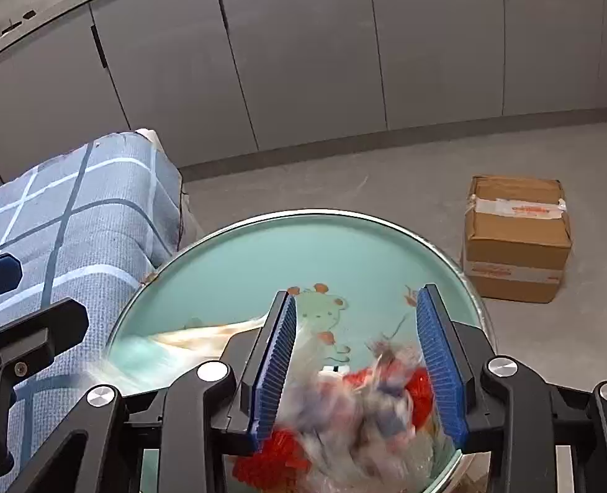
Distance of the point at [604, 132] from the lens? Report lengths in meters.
Around 1.050 m
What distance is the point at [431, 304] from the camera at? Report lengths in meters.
Around 0.105 m
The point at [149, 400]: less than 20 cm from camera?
Yes
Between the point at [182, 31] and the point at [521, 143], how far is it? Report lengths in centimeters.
Around 114.1 cm
